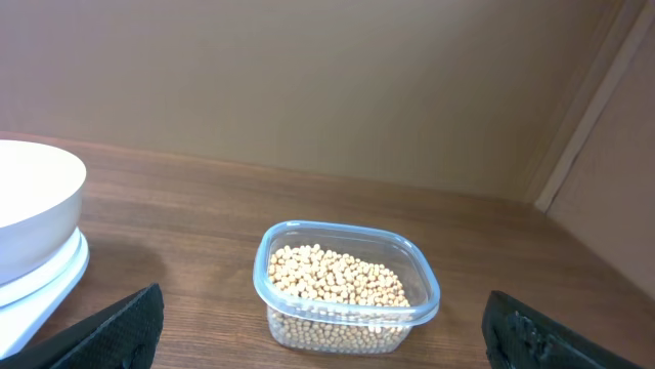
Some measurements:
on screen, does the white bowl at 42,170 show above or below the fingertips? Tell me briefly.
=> The white bowl at 42,170 appears above the fingertips in the picture.
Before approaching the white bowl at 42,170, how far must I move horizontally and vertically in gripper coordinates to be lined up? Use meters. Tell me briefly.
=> It's 0.278m left and 0.051m down in the gripper's frame.
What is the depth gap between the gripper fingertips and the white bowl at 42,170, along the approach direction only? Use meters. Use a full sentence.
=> The white bowl at 42,170 lies ahead of the gripper tips, along the gripper axis, by 0.225m.
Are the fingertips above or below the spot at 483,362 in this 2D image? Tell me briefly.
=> The fingertips appear above the spot at 483,362 in the 2D image.
